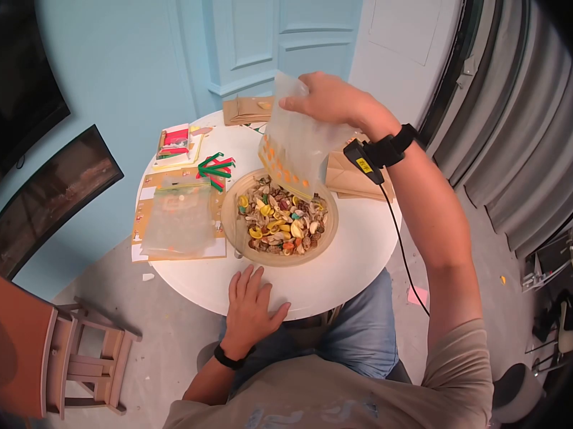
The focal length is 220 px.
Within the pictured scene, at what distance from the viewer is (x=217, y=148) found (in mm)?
746

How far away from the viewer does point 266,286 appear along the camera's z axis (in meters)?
0.463

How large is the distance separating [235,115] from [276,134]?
0.532 meters

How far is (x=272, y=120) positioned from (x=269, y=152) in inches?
2.88

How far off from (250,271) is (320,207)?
24.3 centimetres

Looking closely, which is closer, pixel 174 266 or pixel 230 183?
pixel 174 266

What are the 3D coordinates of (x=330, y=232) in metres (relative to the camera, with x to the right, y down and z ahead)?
(0.109, 0.045, 0.536)

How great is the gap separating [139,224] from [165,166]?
231 mm

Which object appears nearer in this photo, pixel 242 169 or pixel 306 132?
pixel 306 132

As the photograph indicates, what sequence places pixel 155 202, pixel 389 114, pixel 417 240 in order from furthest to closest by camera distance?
pixel 155 202, pixel 417 240, pixel 389 114

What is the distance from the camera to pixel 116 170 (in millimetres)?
837

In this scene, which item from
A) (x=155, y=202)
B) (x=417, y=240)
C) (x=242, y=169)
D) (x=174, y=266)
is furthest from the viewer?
(x=242, y=169)

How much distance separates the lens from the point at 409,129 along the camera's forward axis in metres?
0.227

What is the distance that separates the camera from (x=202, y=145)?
740 millimetres

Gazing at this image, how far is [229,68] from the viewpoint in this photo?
0.822 meters

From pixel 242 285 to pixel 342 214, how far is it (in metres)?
0.355

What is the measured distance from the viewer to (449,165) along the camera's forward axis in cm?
157.9

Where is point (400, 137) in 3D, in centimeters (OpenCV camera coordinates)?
(14.1, -9.1, 22.9)

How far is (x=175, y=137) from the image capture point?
0.712 m

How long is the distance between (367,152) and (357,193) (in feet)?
1.225

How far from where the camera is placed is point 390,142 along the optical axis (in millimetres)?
233

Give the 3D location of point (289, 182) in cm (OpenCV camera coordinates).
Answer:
(0.6, -6.2, 42.6)
